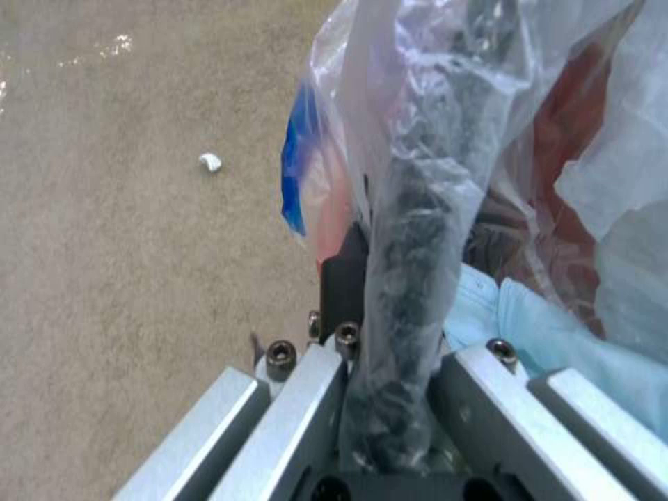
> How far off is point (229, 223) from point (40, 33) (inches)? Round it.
around 21 inches
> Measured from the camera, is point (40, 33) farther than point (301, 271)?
yes
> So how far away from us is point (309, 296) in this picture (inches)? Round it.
around 20 inches
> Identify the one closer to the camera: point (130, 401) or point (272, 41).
point (130, 401)
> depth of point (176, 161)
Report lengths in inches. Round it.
around 23 inches
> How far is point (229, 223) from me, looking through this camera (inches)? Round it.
around 21 inches
